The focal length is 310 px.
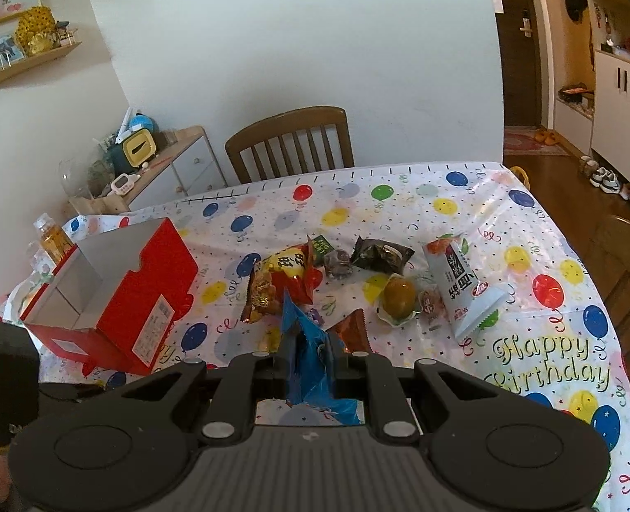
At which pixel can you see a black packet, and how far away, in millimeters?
(381, 252), 371 millimeters

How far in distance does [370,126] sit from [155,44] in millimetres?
1002

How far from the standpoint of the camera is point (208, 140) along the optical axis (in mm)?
1272

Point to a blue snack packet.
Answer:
[324,399]

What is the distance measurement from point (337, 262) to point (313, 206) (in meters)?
0.188

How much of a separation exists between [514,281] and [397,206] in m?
0.229

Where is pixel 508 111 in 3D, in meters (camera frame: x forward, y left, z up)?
(2.192, -1.777, 1.344)

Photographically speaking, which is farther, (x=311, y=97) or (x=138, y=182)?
(x=311, y=97)

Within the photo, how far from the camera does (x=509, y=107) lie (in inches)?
85.31

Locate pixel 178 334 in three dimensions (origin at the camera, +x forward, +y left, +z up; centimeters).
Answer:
(38.2, 18.6, -10.7)

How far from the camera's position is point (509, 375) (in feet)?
0.773

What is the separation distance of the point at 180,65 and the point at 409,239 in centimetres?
122.2

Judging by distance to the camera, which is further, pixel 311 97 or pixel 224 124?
pixel 224 124

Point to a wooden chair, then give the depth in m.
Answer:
[292,143], 1.117 m

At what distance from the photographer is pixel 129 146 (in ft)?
3.266

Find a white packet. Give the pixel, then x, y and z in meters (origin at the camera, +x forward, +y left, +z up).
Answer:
(460, 288), at (0.289, -0.149, -0.032)

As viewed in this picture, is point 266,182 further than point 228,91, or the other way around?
point 228,91

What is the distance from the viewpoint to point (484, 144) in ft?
3.604

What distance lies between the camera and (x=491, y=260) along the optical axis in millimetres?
349

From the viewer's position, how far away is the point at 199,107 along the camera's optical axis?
1.169 meters

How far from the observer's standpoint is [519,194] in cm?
43.1

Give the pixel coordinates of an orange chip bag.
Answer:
[275, 279]

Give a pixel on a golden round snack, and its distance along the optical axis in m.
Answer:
(399, 298), 0.318 m
